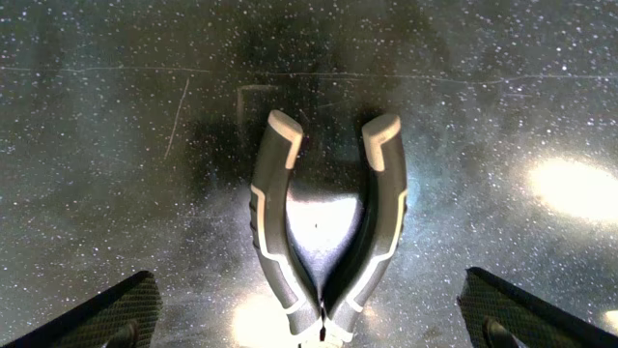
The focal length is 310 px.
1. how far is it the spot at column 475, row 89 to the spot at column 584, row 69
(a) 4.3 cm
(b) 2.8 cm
(a) 4.3 cm
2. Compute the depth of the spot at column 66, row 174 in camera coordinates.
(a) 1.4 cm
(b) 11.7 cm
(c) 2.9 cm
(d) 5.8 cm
(b) 11.7 cm
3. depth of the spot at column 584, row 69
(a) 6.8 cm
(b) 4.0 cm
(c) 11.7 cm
(c) 11.7 cm
